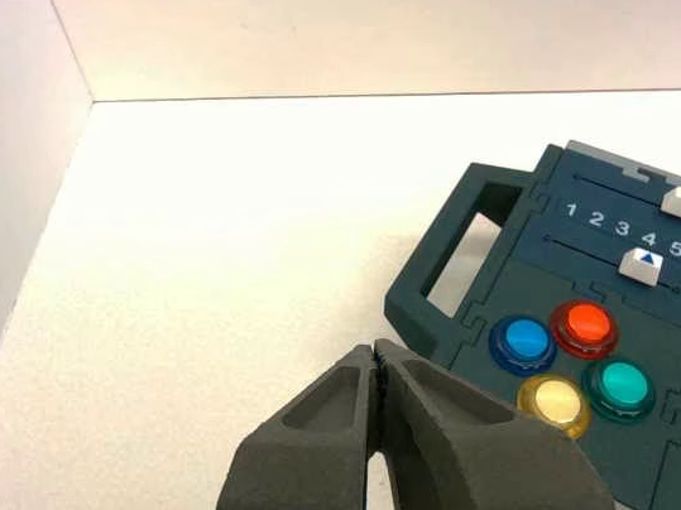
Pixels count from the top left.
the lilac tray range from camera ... Not in view
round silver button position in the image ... No round silver button visible
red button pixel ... (589, 325)
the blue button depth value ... 268 millimetres
